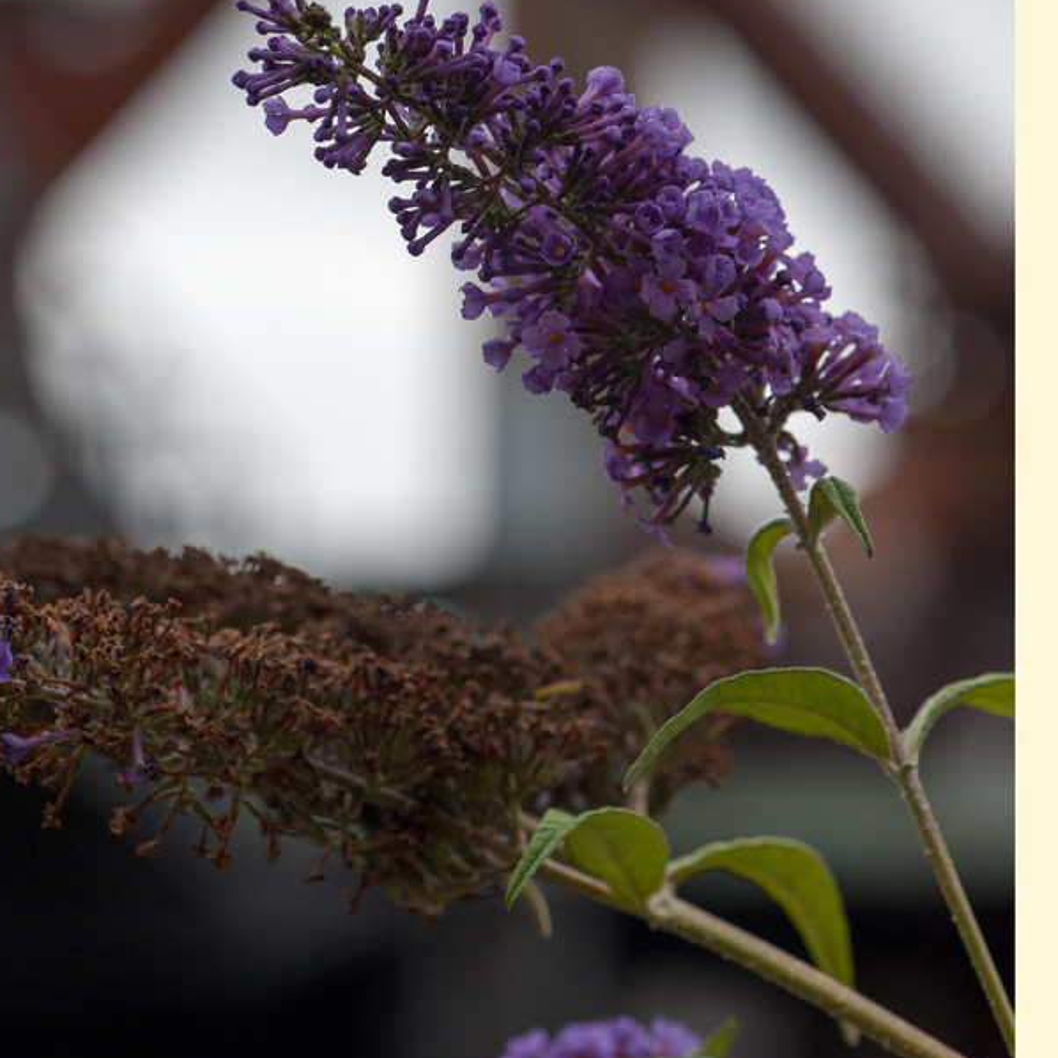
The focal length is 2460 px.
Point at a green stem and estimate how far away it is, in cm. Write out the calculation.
Position in the image: (892, 729)
Edge pixels: (749, 409), (1012, 1051)
Span in pixels = sqrt((1012 - 749)^2 + (1051 - 409)^2) = 694 px
Physical span ≈ 12.5 cm
Depth = focal length * physical span / span in pixels = 2460 * 12.5 / 694 = 44.3 cm
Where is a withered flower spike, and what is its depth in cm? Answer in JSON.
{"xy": [303, 699], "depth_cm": 43.5}
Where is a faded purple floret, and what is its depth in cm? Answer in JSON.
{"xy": [582, 241], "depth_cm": 42.8}
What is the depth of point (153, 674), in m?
0.431
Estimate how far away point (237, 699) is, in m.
0.435
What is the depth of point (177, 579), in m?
0.475
